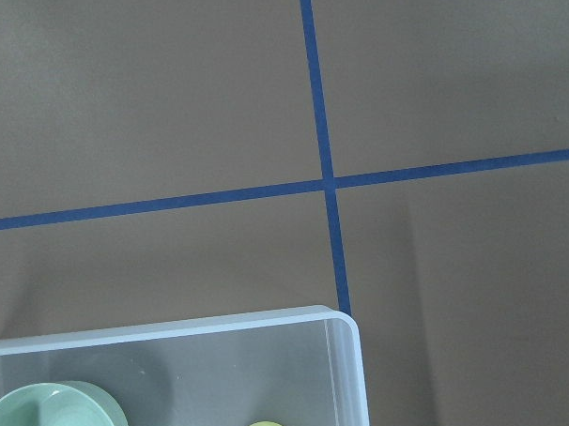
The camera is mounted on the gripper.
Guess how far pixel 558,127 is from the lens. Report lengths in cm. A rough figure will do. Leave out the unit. 38
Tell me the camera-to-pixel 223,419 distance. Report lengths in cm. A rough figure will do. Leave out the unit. 37
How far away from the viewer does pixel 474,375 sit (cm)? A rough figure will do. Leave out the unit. 37
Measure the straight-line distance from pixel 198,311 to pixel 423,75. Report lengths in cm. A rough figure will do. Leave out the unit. 29
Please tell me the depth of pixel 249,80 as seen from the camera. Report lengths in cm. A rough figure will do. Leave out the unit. 40
